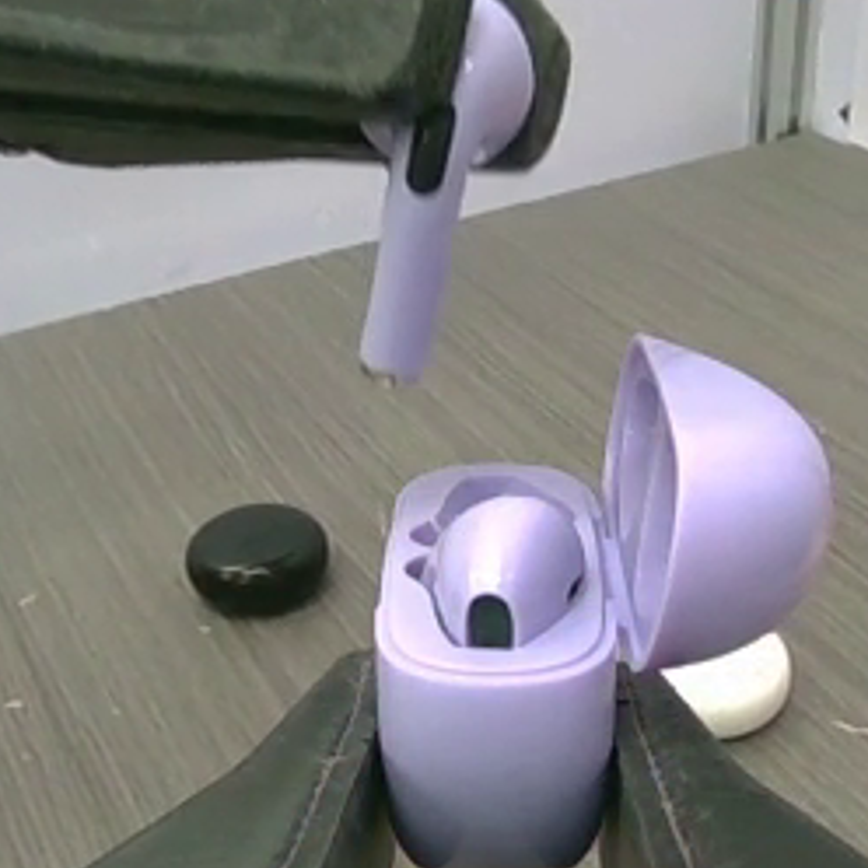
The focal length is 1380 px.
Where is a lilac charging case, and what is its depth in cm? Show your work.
Pixel: (523, 579)
Opposite edges: (389, 795), (744, 380)
Apparent span = √((744 − 389)² + (795 − 380)²) = 546 px
Physical span ≈ 4.6 cm
Depth = focal length × physical span / apparent span = 1380 × 4.6 / 546 = 11.6 cm
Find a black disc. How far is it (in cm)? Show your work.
Pixel: (260, 558)
Opposite edges: (187, 560), (327, 560)
Apparent span = 327 − 187 = 140 px
Physical span ≈ 4.7 cm
Depth = focal length × physical span / apparent span = 1380 × 4.7 / 140 = 46.3 cm
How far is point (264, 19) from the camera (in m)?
0.108
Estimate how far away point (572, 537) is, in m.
0.117
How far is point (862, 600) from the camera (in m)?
0.464
